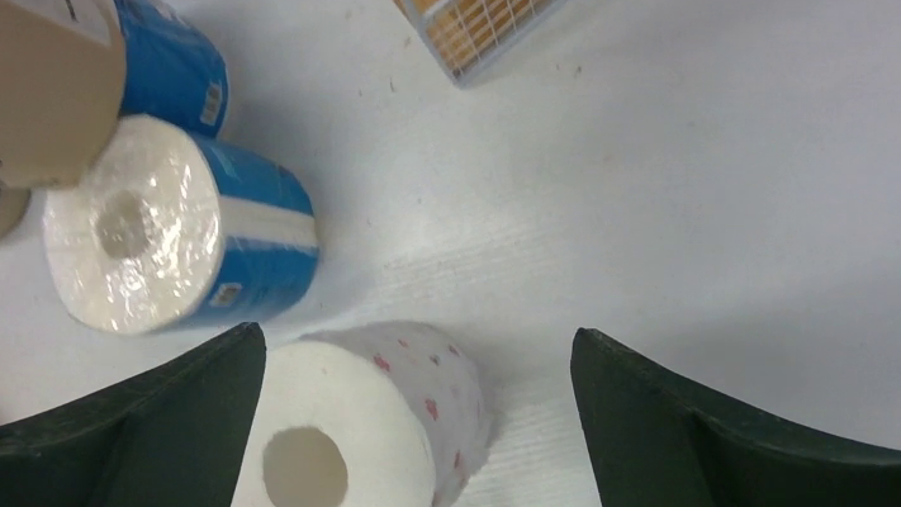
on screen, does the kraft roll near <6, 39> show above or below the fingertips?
Above.
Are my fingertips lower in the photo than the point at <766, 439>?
No.
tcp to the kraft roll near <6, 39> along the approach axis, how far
Around 0.121 m.
